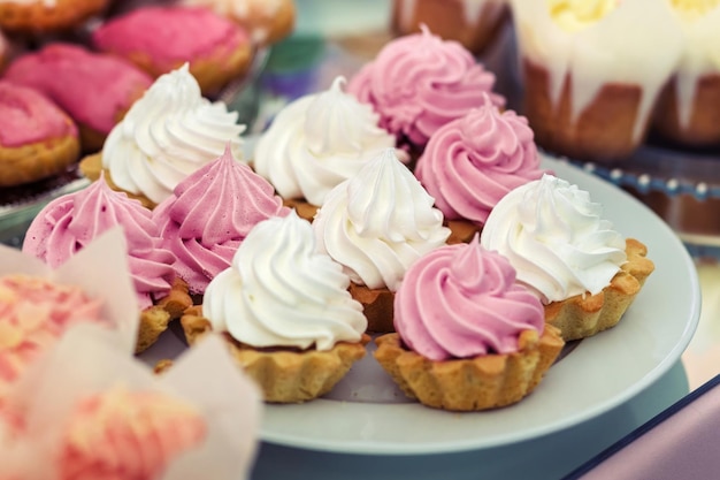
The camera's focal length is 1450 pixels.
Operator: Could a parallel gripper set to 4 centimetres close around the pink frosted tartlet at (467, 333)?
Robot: no
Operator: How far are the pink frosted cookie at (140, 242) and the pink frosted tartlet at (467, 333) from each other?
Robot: 13.3 centimetres
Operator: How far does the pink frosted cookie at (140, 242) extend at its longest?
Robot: 6.5 centimetres
